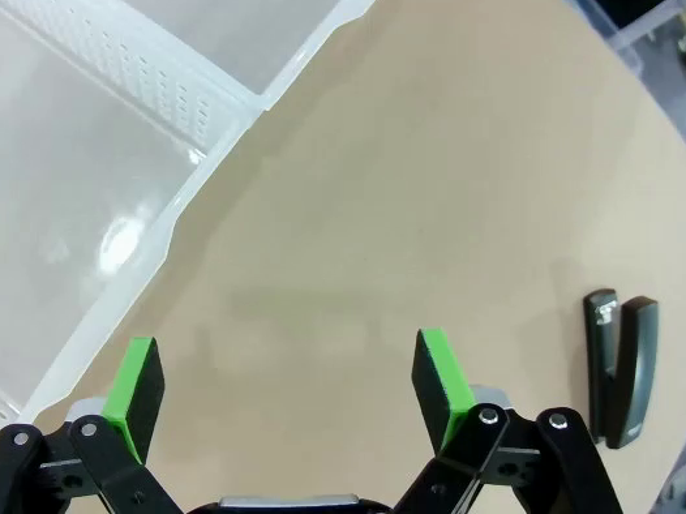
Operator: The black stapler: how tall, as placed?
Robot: 2 in
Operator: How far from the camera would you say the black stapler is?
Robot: 10 in
